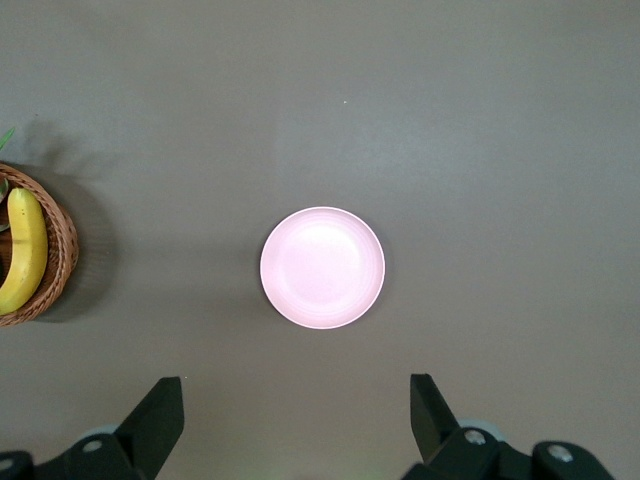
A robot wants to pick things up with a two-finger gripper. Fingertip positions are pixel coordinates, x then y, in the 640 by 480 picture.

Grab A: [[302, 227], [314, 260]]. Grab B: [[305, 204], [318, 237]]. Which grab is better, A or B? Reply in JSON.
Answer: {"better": "B", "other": "too_narrow"}

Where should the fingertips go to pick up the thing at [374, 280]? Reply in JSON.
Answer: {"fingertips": [[255, 270], [303, 268]]}

